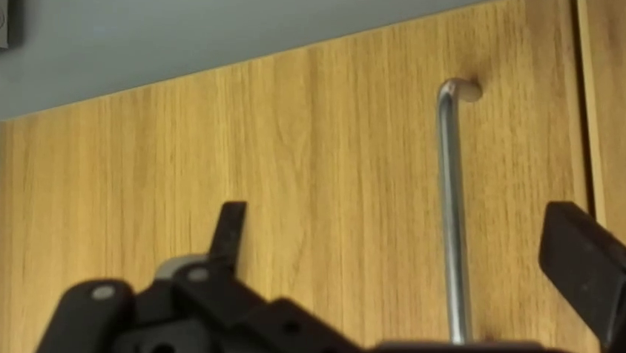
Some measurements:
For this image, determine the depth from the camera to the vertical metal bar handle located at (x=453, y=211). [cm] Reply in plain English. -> The depth is 20.4 cm.
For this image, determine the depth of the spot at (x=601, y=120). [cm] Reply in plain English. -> The depth is 20.3 cm.
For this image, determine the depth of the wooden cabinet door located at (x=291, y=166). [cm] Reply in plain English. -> The depth is 28.4 cm.
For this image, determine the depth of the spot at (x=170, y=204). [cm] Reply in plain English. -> The depth is 33.8 cm.
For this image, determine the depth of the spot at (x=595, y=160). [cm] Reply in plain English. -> The depth is 20.5 cm.
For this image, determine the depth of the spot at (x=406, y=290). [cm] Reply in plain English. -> The depth is 24.7 cm.
